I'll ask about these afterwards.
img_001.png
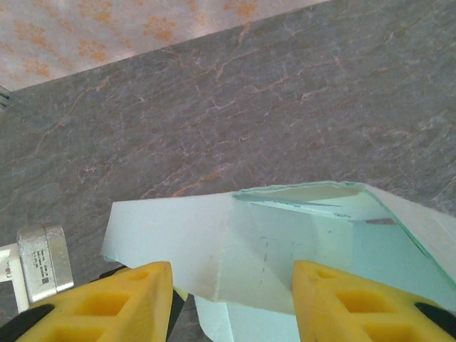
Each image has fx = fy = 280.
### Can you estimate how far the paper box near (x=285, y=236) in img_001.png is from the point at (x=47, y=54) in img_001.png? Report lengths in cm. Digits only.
59.0

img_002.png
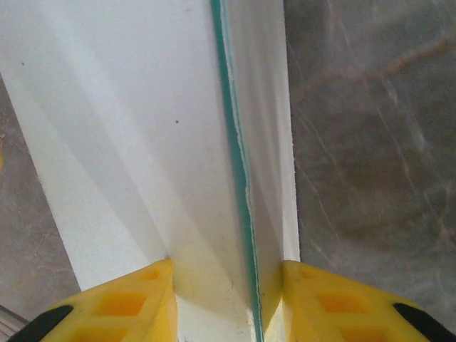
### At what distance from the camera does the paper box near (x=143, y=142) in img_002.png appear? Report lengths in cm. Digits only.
8.1

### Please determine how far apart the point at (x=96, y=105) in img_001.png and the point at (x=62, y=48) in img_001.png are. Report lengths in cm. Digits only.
12.1

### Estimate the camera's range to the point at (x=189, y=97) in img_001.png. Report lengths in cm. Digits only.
42.3

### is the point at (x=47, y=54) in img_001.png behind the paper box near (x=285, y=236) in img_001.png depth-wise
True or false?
true

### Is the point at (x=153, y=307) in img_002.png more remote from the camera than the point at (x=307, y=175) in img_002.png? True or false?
false

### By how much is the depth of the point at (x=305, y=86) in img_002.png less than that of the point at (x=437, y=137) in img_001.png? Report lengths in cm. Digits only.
19.3

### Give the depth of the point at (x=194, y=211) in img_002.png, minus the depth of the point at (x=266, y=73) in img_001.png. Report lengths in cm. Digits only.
-30.8

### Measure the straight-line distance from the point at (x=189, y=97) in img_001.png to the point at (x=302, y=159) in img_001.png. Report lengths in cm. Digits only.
20.0

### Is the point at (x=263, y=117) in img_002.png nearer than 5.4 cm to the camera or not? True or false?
false

